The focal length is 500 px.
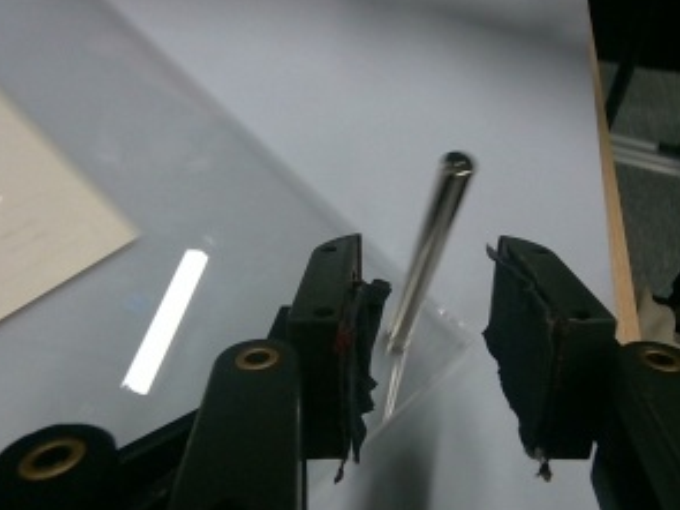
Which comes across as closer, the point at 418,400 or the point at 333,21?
the point at 418,400

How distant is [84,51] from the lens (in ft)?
0.743

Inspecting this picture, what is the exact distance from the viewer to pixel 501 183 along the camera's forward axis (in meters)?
0.200

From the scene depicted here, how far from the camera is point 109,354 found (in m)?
0.148

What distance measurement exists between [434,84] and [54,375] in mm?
195

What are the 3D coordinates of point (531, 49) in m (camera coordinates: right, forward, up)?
(0.103, 0.262, 0.111)

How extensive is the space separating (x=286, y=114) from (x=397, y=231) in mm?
77

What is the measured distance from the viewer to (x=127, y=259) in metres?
0.168

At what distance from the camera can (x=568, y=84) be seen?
0.245 m

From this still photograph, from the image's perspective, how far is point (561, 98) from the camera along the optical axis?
9.36 inches

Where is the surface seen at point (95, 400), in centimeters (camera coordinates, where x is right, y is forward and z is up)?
(-6.6, 13.9, -3.9)

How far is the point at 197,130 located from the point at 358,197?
0.232 feet

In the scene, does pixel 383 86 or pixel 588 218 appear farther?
pixel 383 86

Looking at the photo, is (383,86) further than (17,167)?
Yes

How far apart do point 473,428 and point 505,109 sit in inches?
6.06

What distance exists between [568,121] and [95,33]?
0.221 m

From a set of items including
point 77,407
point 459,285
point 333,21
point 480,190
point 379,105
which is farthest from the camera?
point 333,21

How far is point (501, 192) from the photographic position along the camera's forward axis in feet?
0.647

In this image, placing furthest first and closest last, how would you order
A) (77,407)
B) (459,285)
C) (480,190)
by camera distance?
1. (480,190)
2. (459,285)
3. (77,407)

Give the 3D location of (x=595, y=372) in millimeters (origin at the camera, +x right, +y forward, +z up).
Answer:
(37, 69, -17)

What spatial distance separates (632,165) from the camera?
1024 millimetres

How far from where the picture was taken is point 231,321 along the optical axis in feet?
0.513

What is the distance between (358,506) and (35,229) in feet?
0.436
